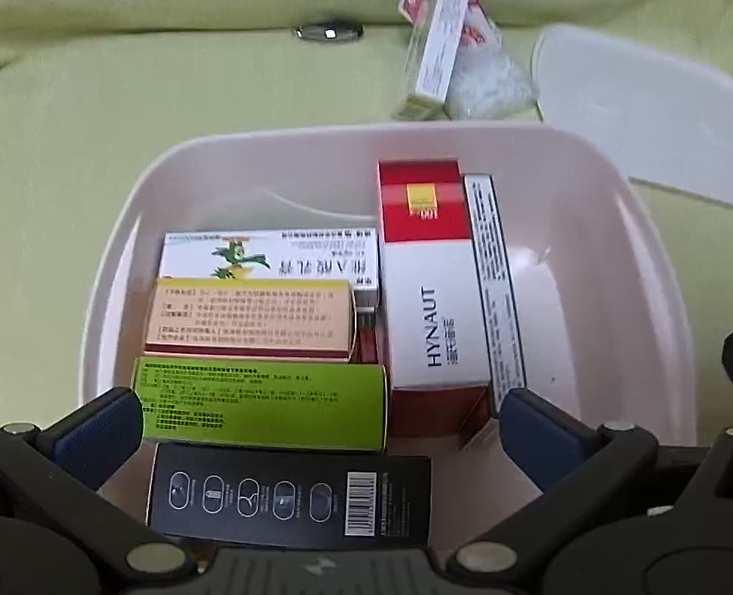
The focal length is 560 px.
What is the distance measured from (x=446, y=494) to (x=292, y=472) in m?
0.122

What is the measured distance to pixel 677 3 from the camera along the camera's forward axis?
52.8 centimetres

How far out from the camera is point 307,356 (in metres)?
0.270

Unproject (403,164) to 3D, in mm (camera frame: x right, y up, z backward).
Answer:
(21, 73, -306)

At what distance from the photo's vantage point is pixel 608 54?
535mm

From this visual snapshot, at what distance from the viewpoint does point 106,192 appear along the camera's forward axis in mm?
457

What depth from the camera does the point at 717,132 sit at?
19.08 inches

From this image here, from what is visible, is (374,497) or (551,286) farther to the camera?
(551,286)

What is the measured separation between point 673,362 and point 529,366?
122 millimetres

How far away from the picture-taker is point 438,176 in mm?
301

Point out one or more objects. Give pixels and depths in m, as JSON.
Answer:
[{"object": "barcode", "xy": [360, 504], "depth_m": 0.234}, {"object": "white plastic bin", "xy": [608, 192], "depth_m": 0.301}, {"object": "peach-and-yellow box", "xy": [248, 316], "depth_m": 0.280}, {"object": "tall red-and-white carton marked HYNAUT", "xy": [432, 299], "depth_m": 0.268}, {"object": "lime-green box", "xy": [262, 403], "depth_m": 0.253}]

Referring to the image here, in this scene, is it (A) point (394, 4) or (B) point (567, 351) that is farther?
(A) point (394, 4)

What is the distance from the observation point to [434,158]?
32.0 cm

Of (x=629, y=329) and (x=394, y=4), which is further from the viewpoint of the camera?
(x=394, y=4)

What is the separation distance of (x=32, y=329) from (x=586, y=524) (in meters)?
0.438

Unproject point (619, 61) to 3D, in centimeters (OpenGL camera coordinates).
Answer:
(27.9, 25.0, -53.0)

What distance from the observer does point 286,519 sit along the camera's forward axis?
232 mm

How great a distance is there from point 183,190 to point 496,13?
412 millimetres
